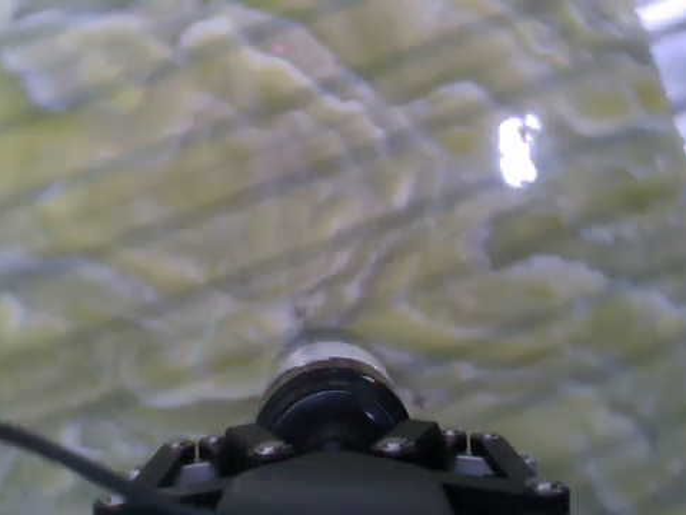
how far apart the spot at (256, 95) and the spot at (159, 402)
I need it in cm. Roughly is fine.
Straight line: 17 centimetres.

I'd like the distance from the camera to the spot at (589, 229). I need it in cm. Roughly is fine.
36 centimetres or so.

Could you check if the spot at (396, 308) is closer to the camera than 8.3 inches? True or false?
False.

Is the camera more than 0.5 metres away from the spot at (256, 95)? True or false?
False.

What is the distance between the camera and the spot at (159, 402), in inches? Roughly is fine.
I'd estimate 14 inches.

